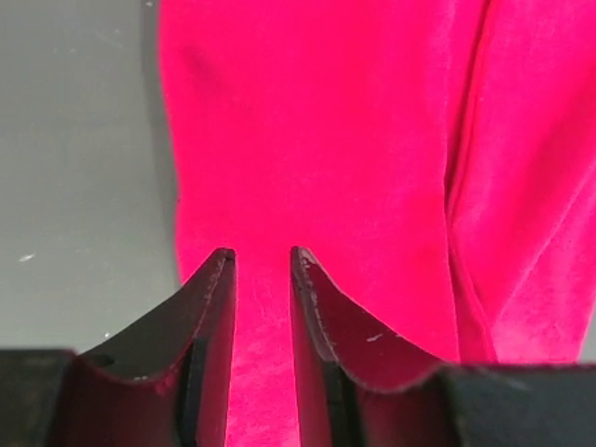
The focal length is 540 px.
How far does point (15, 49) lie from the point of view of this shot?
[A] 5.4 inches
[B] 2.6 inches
A
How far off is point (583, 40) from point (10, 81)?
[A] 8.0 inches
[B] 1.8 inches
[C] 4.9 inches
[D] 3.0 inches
A
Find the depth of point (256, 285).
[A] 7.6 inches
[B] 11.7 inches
A
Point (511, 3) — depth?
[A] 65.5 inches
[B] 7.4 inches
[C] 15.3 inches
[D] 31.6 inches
B
